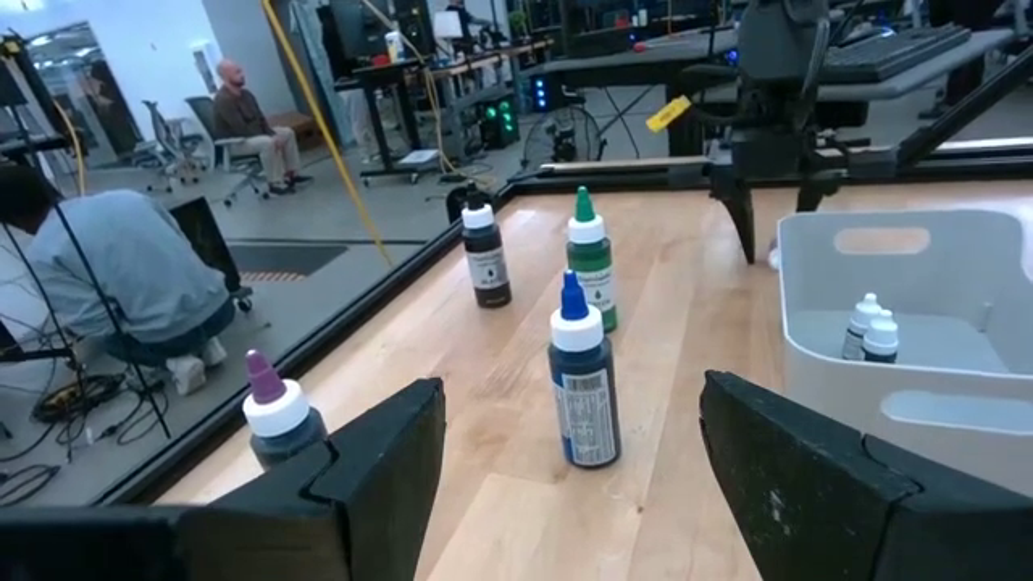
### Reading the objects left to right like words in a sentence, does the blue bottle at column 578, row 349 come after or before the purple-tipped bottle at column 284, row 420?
after

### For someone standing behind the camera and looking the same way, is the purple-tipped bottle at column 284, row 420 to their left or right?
left

